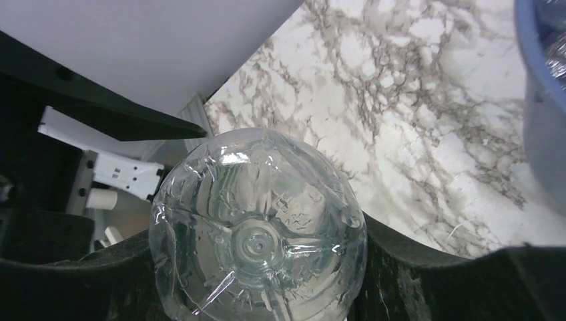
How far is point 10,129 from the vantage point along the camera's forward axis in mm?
152

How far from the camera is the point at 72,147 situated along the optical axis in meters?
0.194

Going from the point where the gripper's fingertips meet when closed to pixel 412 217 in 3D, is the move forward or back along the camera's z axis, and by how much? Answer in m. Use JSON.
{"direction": "forward", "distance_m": 0.251}

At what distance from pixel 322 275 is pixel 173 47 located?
67.8 centimetres

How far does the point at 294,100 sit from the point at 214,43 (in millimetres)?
256

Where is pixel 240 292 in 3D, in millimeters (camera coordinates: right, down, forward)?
(-12, 34, 75)

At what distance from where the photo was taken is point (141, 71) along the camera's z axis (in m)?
0.653

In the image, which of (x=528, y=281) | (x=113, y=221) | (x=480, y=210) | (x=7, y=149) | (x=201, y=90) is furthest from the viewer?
(x=113, y=221)

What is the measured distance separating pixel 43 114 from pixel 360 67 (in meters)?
0.457

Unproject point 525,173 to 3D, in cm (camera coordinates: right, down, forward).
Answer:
(28.7, 1.3, 34.1)

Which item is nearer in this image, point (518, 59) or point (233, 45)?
point (518, 59)

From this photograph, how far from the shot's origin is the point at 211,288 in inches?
3.01

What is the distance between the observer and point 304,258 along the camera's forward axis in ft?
0.249

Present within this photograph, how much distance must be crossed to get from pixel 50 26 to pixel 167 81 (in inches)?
9.26

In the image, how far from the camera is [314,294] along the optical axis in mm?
77

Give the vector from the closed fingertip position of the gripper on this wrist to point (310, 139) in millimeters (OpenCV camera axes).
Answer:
(53, -60, 380)

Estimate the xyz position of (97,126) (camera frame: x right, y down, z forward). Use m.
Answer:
(-0.121, -0.023, 0.184)

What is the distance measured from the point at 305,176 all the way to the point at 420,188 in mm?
374

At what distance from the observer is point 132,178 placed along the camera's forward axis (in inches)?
18.85

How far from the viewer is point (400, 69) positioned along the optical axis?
463 mm

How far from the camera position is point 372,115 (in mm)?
470

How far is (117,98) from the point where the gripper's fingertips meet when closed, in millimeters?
107

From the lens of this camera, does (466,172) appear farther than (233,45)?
No

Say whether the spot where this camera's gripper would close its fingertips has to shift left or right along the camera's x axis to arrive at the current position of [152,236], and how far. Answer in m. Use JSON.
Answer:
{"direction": "left", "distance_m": 0.034}

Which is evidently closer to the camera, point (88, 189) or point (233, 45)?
point (88, 189)

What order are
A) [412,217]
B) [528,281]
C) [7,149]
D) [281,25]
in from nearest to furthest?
[528,281]
[7,149]
[412,217]
[281,25]

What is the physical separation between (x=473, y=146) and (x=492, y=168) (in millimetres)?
35
